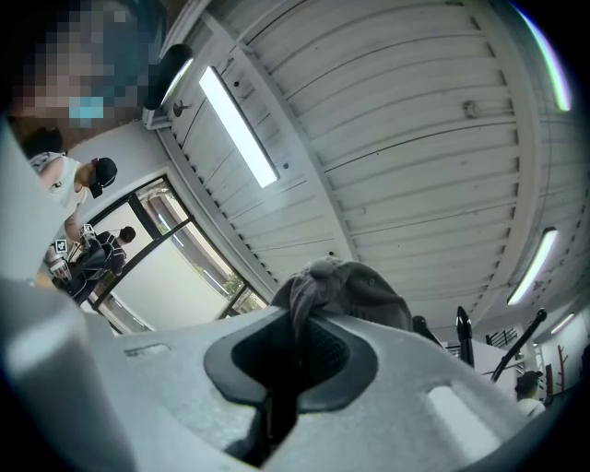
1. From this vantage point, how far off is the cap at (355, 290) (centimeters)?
Around 11.1cm.
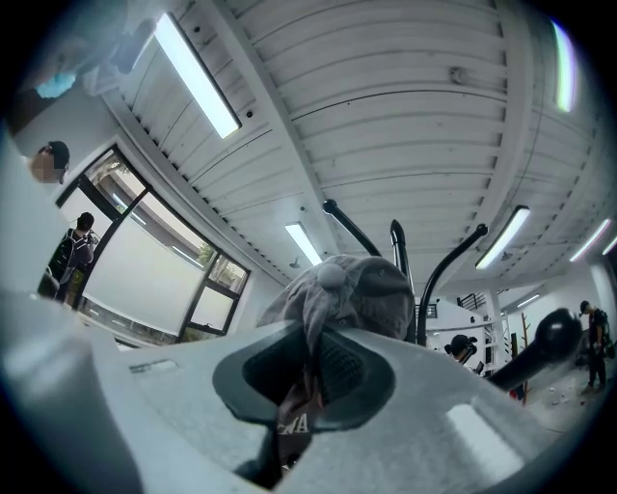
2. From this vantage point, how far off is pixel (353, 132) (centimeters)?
Around 93.5cm.
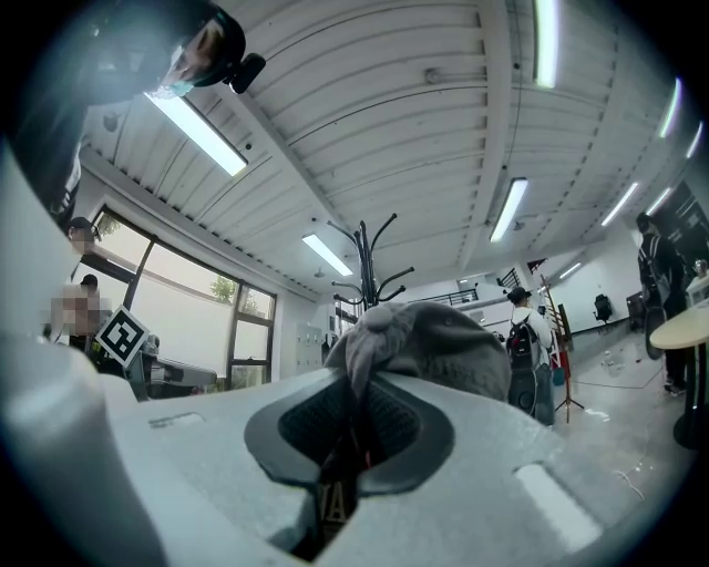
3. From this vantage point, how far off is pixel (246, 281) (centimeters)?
Around 284.6cm.
